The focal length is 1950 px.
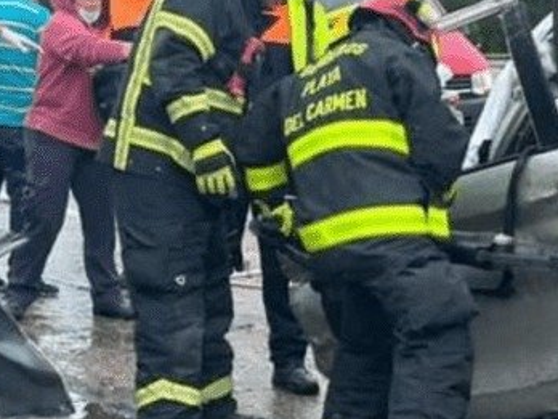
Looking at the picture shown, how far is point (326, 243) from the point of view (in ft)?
19.0

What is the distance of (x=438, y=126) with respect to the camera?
5.71 metres

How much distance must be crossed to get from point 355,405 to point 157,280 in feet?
2.45

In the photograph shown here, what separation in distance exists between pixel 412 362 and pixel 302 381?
187 centimetres

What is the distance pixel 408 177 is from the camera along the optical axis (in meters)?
5.74

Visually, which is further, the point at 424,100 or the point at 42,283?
the point at 42,283

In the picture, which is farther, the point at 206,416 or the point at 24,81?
the point at 24,81

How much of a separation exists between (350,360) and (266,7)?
122 centimetres

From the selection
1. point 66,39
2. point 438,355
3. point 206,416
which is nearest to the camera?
point 438,355

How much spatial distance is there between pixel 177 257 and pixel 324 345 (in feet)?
2.34

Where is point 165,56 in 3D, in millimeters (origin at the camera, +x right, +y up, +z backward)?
(-358, 482, -6165)

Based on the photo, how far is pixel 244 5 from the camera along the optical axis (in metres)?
6.36

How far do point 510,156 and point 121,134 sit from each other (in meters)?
1.27

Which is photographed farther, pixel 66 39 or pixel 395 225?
pixel 66 39

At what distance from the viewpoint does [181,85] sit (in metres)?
6.13

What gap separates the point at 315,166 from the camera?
19.1 ft

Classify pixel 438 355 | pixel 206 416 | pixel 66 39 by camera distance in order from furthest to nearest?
pixel 66 39 > pixel 206 416 > pixel 438 355

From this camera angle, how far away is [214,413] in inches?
264

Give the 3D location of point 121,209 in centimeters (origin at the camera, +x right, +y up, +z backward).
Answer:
(-52, 0, -636)

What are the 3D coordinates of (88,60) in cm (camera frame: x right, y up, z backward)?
(-84, 66, -861)

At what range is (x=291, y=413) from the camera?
23.6 feet

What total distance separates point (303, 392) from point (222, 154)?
5.58 feet

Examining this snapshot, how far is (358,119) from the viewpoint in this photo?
225 inches
